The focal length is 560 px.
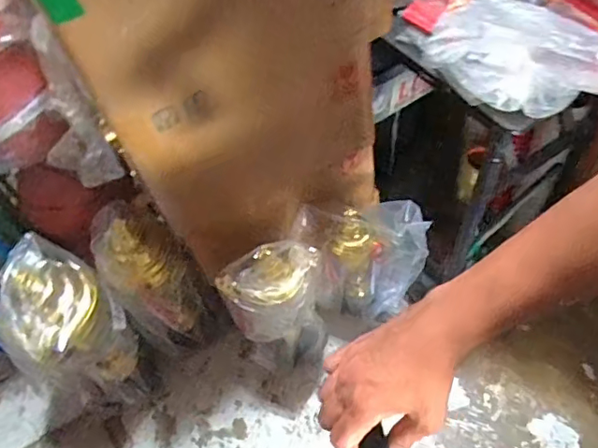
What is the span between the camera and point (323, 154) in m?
1.161

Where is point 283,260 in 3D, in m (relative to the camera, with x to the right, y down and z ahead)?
(-0.030, 0.071, 1.086)

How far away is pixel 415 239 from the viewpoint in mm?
1245

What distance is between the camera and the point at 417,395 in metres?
0.451

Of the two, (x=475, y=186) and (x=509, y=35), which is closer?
(x=509, y=35)

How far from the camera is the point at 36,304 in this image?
105.5 centimetres

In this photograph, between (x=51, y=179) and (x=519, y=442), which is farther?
(x=519, y=442)

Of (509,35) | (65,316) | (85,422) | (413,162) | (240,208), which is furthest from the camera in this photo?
(413,162)

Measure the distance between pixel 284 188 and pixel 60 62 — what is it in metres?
0.493

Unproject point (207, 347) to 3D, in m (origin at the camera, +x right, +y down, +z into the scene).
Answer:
(-0.233, 0.316, 1.445)

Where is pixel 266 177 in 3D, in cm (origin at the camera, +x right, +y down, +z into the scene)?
(-6.7, -9.7, 116.3)

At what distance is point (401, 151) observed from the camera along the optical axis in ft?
5.431

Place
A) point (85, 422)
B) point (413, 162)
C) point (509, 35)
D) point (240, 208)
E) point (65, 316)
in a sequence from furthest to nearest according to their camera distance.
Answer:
point (413, 162), point (85, 422), point (240, 208), point (65, 316), point (509, 35)

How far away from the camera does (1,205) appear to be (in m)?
1.271

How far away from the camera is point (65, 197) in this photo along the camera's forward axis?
1.178m

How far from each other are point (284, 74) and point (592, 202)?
667 mm

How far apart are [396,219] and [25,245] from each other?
0.765 meters

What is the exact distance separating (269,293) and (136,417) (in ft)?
1.885

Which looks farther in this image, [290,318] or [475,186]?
[475,186]

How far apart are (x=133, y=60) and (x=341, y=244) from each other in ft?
1.978

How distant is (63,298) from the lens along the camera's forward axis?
107.4cm

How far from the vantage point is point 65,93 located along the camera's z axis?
0.925 metres

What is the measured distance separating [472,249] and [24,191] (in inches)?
39.74
